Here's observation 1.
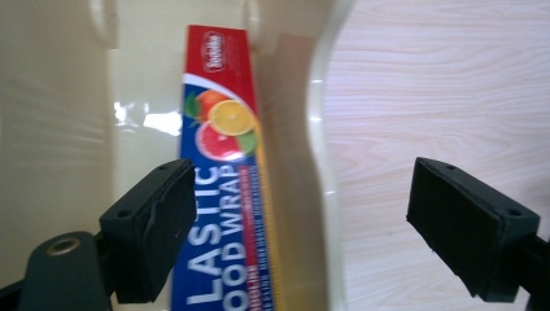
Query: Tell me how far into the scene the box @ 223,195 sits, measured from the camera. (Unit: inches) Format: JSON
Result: {"value_in": 6.1}
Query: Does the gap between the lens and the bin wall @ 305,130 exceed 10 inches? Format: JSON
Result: {"value": false}
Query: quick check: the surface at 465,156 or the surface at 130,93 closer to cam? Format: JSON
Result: {"value": "surface at 130,93"}
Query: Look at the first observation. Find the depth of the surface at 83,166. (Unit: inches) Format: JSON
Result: {"value_in": 8.1}
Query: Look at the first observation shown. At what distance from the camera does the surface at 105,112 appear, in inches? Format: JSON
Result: {"value_in": 9.8}
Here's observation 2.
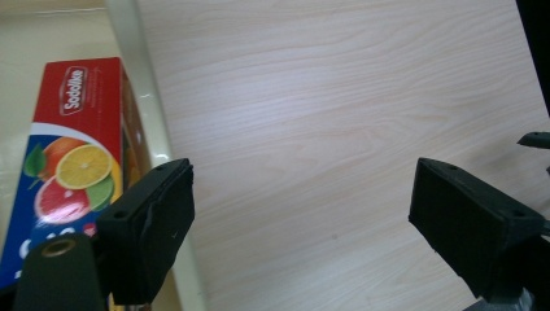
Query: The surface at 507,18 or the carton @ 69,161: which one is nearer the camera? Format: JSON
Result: {"value": "carton @ 69,161"}
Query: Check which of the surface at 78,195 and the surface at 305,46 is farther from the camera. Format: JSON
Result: {"value": "surface at 305,46"}
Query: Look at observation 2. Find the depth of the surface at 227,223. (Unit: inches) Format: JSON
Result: {"value_in": 11.2}
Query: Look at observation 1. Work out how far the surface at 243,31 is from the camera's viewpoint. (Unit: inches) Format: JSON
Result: {"value_in": 9.7}
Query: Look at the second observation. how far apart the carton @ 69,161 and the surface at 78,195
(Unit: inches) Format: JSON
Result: {"value_in": 1.0}
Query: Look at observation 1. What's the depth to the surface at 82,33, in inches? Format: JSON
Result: {"value_in": 8.5}
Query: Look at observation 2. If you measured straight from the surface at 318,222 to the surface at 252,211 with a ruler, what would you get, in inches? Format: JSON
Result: {"value_in": 3.0}
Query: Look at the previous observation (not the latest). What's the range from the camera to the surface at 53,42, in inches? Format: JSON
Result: {"value_in": 7.0}
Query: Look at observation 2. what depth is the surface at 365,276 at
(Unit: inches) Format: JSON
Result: {"value_in": 12.7}
